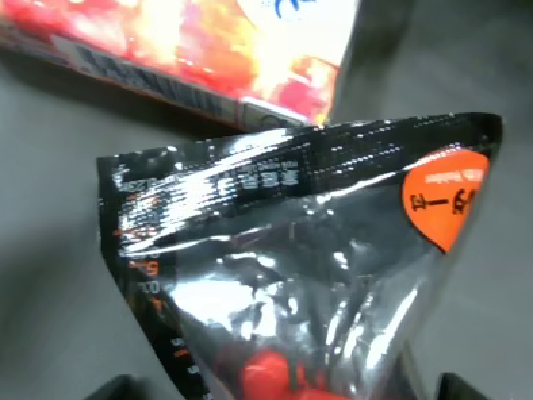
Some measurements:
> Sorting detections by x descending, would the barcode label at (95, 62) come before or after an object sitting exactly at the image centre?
after
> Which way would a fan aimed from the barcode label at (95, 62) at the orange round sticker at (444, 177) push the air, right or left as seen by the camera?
right
